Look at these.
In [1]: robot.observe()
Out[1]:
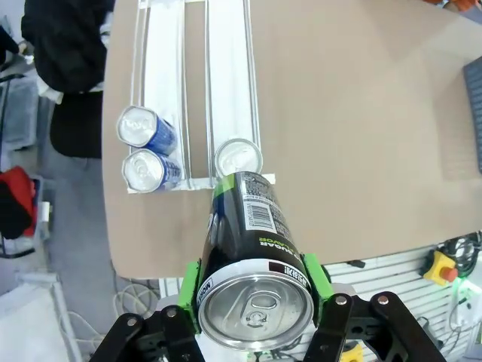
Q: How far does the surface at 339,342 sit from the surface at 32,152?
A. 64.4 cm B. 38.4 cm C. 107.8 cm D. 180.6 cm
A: D.
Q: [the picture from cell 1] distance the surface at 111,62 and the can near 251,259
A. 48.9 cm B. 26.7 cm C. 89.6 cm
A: A.
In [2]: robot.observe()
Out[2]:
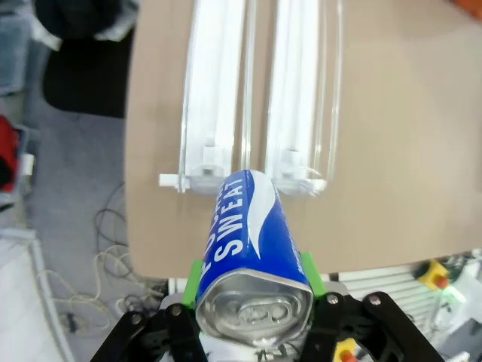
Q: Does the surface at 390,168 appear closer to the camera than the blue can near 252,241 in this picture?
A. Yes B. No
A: B.
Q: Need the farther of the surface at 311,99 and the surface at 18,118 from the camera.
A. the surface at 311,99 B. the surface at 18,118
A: B.
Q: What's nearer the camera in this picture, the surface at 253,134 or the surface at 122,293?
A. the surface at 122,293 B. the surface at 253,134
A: B.
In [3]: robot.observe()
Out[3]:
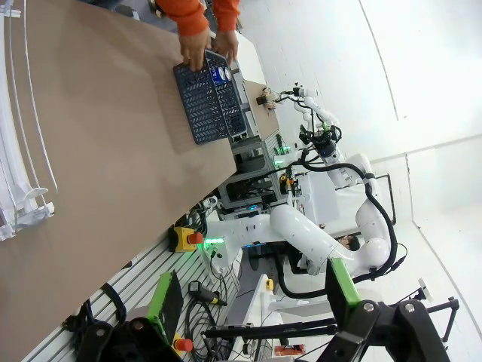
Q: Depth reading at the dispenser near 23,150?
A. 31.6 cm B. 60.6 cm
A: A.
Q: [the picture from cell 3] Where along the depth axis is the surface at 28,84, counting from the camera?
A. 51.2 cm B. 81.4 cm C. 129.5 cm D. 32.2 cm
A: D.
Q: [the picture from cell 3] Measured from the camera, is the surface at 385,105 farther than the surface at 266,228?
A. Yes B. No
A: A.
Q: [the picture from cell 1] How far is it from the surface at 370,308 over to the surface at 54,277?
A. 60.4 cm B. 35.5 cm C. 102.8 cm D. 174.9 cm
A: D.
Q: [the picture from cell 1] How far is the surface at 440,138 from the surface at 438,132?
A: 1.4 cm
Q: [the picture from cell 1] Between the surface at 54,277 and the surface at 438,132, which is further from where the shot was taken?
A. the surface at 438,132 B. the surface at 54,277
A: B.
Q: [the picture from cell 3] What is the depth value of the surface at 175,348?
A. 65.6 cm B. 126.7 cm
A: A.
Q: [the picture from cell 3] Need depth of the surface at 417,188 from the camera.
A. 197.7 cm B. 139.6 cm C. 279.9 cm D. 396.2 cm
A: D.
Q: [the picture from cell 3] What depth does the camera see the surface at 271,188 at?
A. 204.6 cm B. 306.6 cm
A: B.
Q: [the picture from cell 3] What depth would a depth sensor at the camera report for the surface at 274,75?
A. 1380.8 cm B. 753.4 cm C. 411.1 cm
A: C.
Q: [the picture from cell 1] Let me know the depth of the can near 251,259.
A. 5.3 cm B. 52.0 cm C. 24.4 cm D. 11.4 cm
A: D.
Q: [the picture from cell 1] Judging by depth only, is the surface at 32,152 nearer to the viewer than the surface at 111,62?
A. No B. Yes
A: A.
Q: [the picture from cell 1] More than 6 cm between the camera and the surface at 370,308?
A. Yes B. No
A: A.
